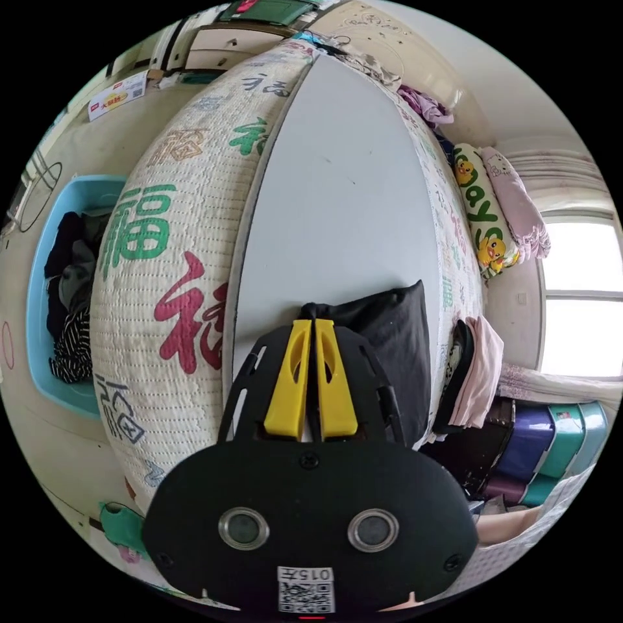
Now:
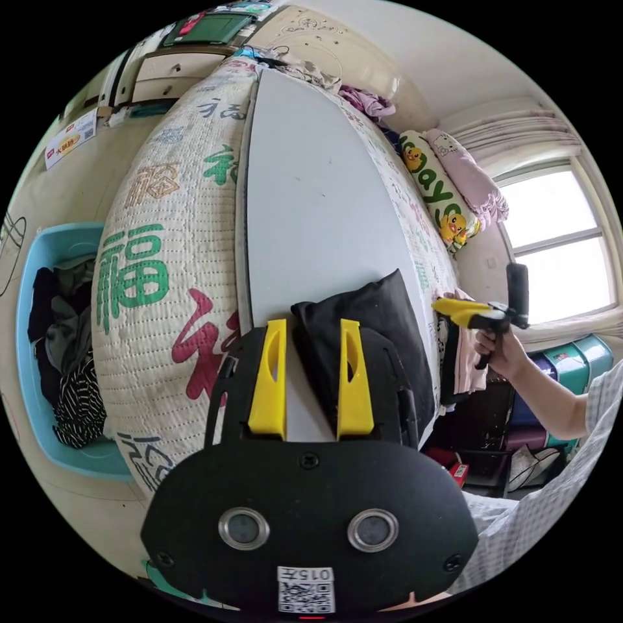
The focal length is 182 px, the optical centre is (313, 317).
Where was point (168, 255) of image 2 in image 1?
[174, 215]
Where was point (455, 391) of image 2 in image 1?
[451, 422]
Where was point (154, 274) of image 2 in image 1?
[156, 232]
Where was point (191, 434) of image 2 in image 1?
[155, 392]
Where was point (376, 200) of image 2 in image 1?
[413, 201]
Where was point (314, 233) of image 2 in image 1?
[332, 219]
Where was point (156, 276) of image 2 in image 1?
[157, 234]
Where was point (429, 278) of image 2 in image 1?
[454, 297]
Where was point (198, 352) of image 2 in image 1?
[180, 315]
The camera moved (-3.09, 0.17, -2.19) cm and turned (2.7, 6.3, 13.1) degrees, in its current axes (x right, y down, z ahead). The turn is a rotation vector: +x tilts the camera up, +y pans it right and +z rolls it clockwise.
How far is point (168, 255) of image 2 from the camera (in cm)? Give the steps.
Match in image 1: (174, 215)
Lens distortion: too large to triangulate
Depth ≈ 15.3 cm
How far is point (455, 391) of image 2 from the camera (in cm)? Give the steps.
Match in image 1: (451, 422)
Lens distortion: too large to triangulate
Depth ≈ 54.5 cm
